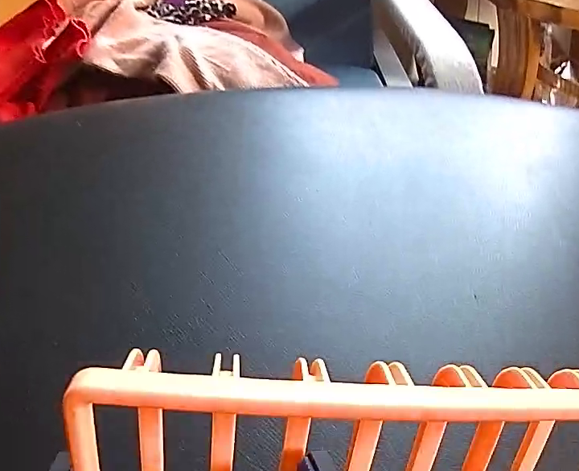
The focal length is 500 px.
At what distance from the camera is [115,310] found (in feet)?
0.912

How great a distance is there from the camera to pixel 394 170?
0.365 metres

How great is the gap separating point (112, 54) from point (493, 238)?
1.673 ft

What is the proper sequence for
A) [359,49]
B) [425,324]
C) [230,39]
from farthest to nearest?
[359,49], [230,39], [425,324]

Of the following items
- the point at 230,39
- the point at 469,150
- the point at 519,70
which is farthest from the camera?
the point at 519,70

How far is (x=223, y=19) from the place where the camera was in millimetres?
692

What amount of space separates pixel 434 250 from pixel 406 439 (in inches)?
5.06

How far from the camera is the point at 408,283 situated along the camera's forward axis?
286 millimetres

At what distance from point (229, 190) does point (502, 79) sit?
0.679 m

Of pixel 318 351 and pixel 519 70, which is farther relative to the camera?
pixel 519 70

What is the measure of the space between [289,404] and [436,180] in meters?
0.294

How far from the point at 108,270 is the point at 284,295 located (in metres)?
0.115

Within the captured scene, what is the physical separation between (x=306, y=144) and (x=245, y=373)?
20.9cm

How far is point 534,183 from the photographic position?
0.357m

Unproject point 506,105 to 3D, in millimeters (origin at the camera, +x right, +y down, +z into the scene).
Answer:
(215, -133, 443)

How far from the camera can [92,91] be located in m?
0.607

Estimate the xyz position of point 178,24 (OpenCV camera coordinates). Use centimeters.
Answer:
(-14.4, -31.0, 66.1)

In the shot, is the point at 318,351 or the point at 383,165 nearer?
the point at 318,351

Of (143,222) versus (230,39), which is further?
(230,39)

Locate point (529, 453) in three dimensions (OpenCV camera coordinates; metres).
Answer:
(0.068, 0.053, 0.113)

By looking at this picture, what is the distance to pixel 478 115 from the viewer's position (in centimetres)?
42.5

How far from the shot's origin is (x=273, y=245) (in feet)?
1.020

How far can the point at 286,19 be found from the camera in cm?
89.3
